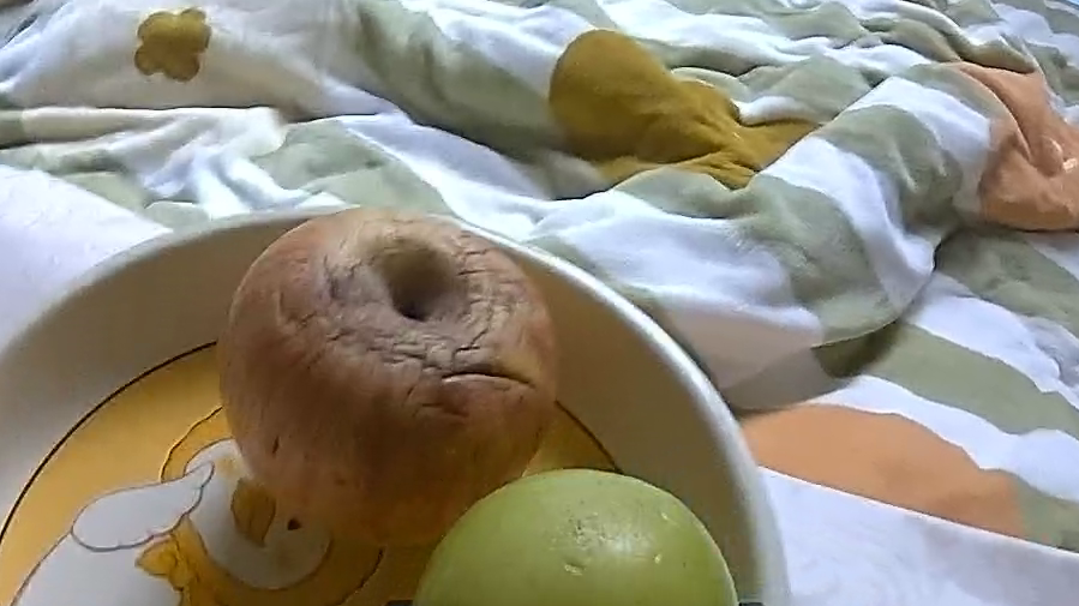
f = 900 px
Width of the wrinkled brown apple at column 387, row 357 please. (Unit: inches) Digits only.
2.6
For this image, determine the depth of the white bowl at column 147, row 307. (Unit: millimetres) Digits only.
208
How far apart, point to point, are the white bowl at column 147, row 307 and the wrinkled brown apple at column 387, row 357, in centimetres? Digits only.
9.4
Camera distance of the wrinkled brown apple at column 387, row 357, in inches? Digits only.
6.1
